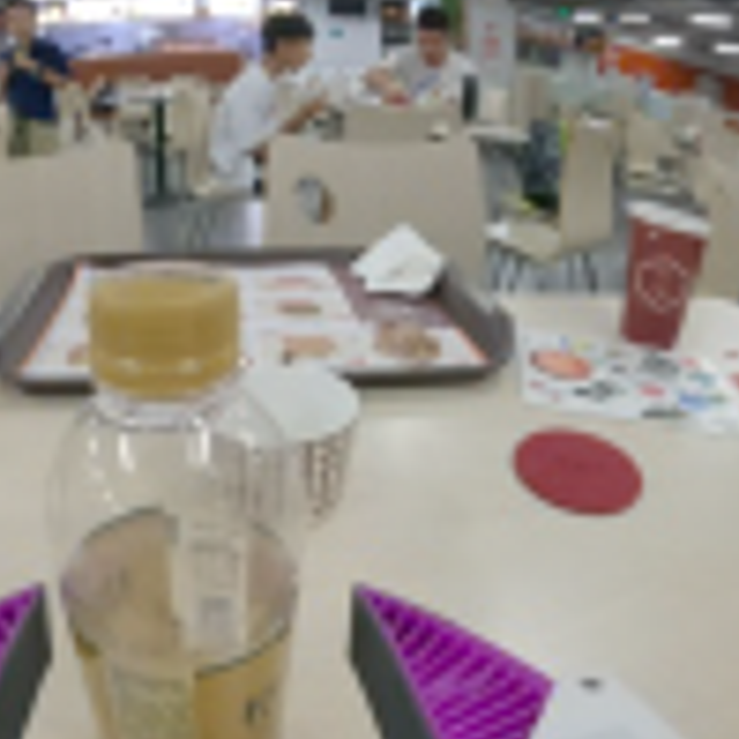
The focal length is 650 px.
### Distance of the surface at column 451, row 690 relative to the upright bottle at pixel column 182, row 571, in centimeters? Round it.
6 cm

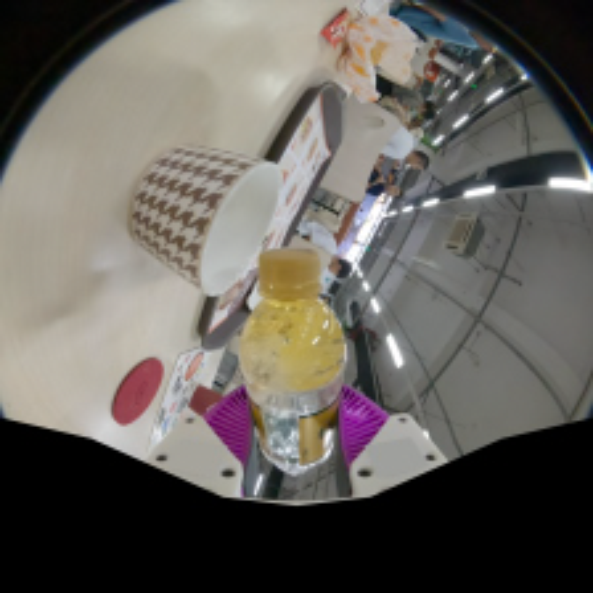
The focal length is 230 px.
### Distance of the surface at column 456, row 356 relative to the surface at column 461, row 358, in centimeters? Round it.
15 cm

